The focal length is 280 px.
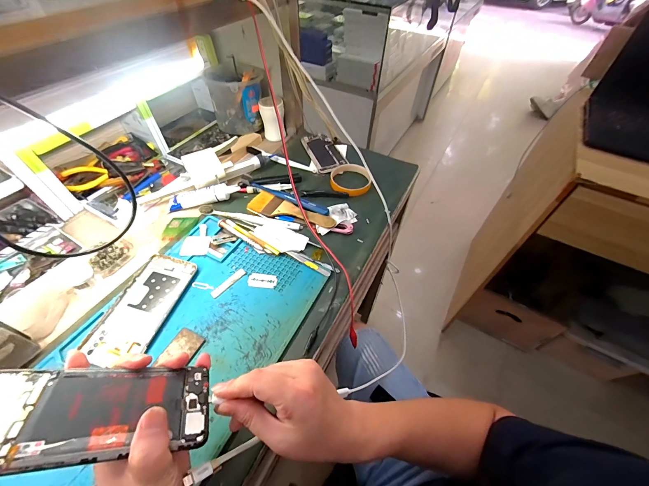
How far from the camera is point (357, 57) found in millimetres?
1087

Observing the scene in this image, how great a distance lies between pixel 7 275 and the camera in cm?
41.6

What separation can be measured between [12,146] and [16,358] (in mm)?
300

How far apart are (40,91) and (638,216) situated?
0.918 m

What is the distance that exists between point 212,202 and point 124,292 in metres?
0.204

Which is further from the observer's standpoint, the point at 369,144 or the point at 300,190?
the point at 369,144

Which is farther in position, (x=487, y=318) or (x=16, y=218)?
(x=487, y=318)

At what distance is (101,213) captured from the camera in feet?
1.639

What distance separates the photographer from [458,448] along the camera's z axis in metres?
0.306

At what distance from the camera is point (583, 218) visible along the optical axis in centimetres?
59.1

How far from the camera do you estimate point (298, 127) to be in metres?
0.672

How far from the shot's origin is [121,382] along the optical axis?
0.752 ft

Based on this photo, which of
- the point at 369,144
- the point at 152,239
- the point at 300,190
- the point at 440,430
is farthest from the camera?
the point at 369,144

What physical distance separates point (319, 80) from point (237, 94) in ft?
2.435

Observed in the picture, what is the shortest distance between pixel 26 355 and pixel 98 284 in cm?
11.0

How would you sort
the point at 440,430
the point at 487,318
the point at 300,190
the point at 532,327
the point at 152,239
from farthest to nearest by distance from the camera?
the point at 487,318, the point at 532,327, the point at 300,190, the point at 152,239, the point at 440,430

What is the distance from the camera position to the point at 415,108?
2094mm

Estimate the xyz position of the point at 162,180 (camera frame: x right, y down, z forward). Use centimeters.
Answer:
(-32.9, -12.8, 56.9)

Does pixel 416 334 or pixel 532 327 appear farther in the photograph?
pixel 416 334

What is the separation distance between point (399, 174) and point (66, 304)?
60.8 centimetres

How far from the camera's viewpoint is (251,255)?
1.475 ft

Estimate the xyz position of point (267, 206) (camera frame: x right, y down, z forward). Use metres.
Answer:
(-0.103, -0.066, 0.509)

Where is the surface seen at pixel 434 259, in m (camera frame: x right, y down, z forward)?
(0.761, 0.113, 1.941)
